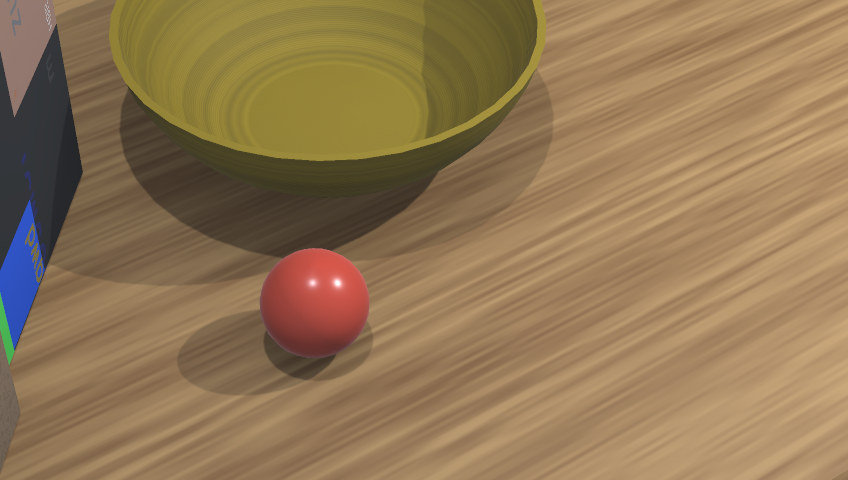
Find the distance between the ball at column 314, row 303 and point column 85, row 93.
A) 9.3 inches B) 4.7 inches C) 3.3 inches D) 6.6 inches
D) 6.6 inches
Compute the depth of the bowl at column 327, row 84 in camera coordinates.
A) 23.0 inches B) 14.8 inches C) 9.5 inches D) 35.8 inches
A) 23.0 inches
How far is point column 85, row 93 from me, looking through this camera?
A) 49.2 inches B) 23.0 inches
B) 23.0 inches
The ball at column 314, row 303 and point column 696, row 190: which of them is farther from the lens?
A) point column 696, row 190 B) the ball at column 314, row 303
A) point column 696, row 190
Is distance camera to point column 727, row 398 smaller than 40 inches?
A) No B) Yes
B) Yes
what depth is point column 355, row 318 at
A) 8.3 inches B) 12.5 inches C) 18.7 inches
C) 18.7 inches
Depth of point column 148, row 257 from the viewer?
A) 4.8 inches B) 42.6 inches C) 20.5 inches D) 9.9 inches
C) 20.5 inches
